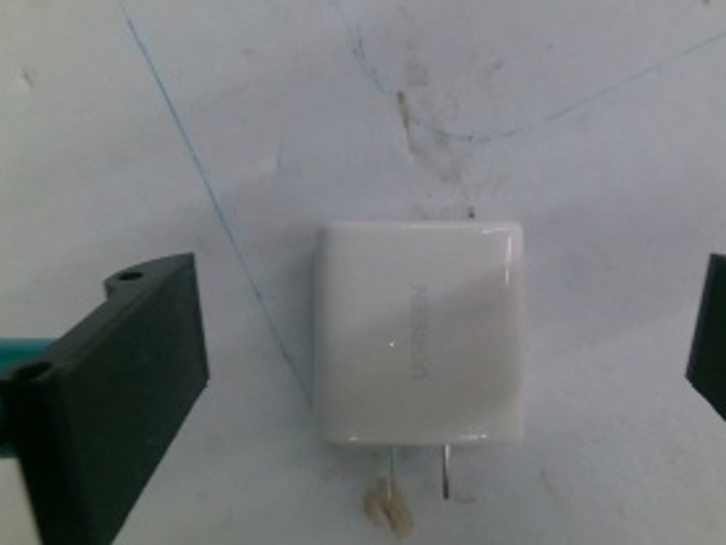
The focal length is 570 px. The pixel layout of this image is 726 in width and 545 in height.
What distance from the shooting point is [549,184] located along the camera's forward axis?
148 millimetres

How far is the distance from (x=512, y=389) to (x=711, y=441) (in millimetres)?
65

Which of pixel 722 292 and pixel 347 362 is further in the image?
pixel 347 362

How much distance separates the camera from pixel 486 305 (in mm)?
120

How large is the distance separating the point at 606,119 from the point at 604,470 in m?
0.092

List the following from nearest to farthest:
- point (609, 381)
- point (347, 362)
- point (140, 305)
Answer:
point (140, 305), point (347, 362), point (609, 381)

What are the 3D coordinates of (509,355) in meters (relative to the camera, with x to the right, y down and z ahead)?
(0.031, 0.018, 0.120)

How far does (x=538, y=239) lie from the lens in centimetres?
14.7

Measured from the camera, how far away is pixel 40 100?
0.160 m

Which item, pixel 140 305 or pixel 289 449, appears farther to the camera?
pixel 289 449

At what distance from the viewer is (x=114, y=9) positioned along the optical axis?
0.160 meters

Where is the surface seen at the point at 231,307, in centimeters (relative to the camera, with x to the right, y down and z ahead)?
(-3.4, 0.9, 15.3)

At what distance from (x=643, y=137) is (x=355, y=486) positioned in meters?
0.119

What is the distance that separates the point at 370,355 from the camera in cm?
12.2

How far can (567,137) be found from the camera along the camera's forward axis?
14.8 centimetres

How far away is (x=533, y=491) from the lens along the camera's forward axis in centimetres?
14.4

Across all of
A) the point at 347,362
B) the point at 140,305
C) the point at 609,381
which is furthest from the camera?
the point at 609,381

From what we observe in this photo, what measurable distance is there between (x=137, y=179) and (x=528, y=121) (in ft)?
0.347

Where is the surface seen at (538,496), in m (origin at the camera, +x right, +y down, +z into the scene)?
(0.046, 0.058, 0.144)

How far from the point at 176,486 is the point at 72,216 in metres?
0.077

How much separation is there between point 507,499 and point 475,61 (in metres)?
0.116

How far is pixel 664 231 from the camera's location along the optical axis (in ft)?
0.475

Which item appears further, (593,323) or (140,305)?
(593,323)
